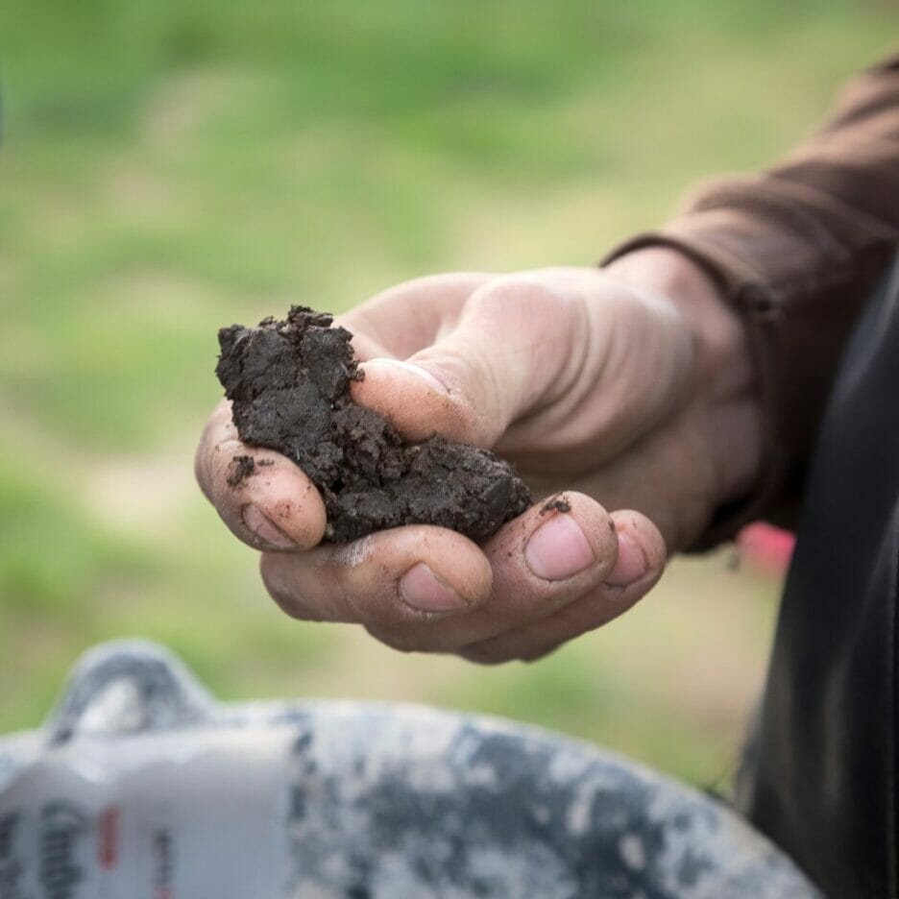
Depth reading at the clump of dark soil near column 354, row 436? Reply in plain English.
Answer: Estimated at 14.1 inches.
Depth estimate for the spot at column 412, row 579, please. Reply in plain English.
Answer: Roughly 14.0 inches from the viewpoint.
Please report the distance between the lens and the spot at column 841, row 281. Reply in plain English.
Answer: Close to 19.1 inches.
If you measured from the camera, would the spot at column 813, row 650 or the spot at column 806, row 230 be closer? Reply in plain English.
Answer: The spot at column 813, row 650, by the look of it.
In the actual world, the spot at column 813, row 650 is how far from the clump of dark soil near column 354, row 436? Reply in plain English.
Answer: Somewhere around 4.9 inches.
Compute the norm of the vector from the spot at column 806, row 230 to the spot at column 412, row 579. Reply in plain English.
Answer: Just about 7.6 inches.
